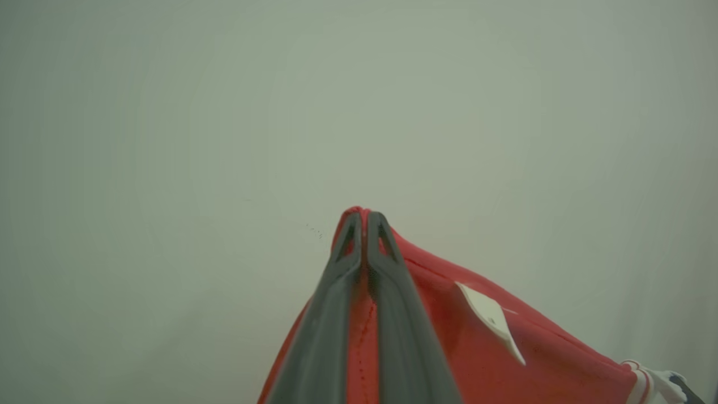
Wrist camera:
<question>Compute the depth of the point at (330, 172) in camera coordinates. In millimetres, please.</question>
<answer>I'd say 364 mm.</answer>
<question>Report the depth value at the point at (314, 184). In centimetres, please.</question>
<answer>I'd estimate 35.7 cm.</answer>
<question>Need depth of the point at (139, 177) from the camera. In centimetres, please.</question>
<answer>20.3 cm or so.</answer>
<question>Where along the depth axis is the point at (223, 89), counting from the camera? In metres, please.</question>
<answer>Depth: 0.232 m.</answer>
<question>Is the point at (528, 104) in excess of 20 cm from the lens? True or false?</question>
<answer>True</answer>
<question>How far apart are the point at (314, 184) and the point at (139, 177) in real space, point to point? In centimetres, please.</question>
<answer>approx 18.9 cm</answer>
